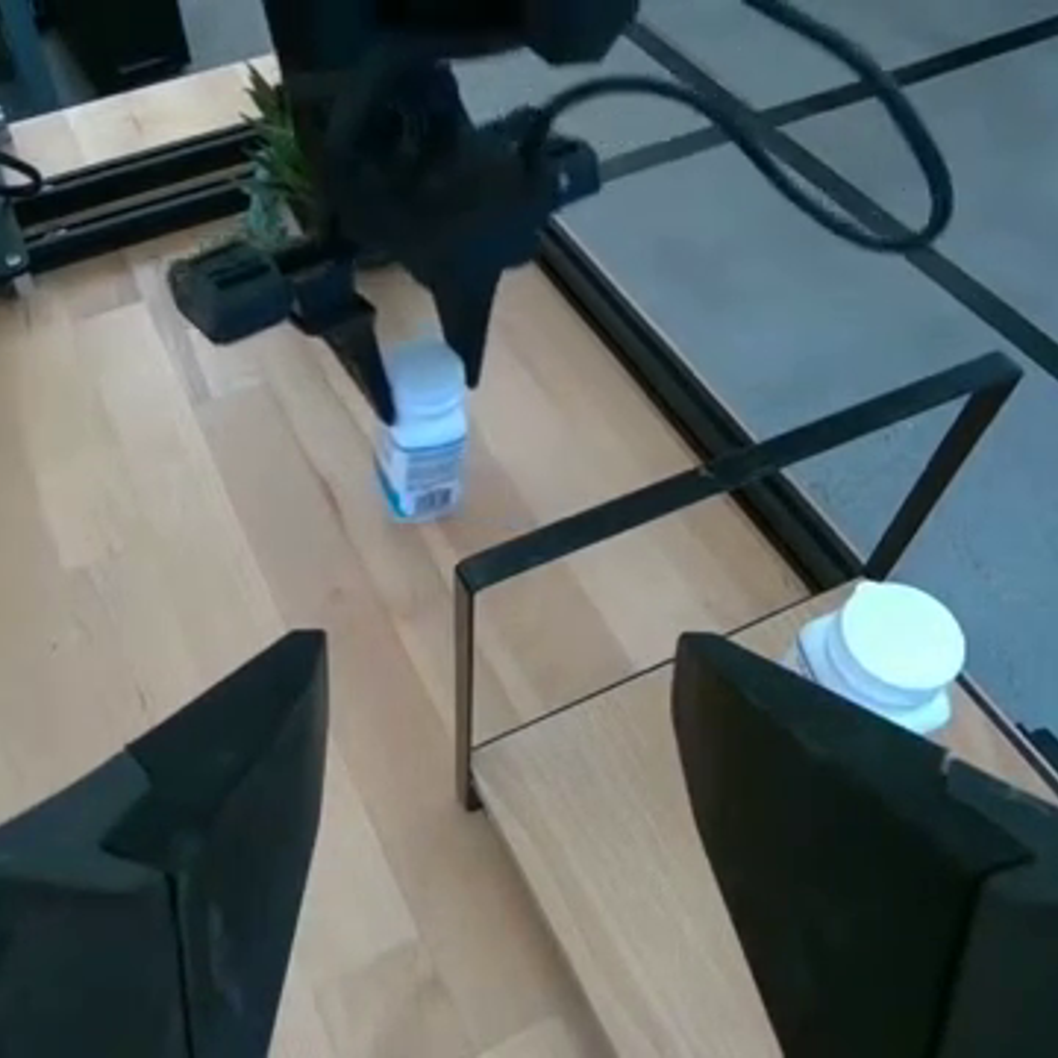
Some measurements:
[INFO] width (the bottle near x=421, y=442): 3.8 cm.
